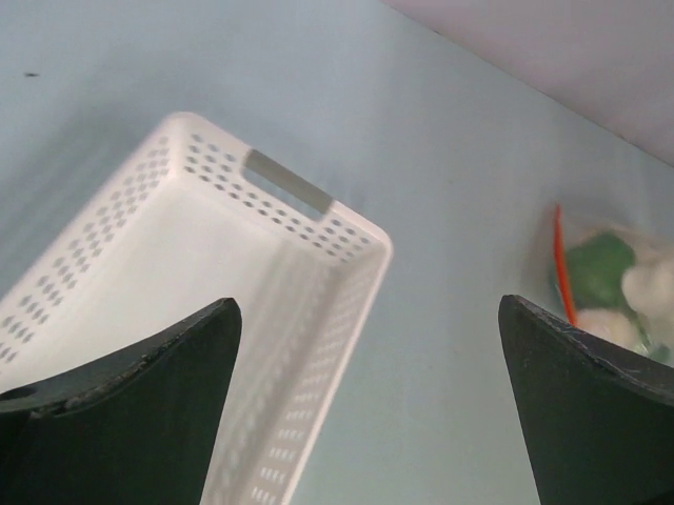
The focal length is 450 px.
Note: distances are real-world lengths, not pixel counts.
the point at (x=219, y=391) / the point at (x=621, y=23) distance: 28.4 inches
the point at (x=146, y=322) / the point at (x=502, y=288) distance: 15.1 inches
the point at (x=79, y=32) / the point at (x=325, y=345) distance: 14.8 inches
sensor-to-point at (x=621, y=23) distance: 23.3 inches
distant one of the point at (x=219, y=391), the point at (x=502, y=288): the point at (x=502, y=288)
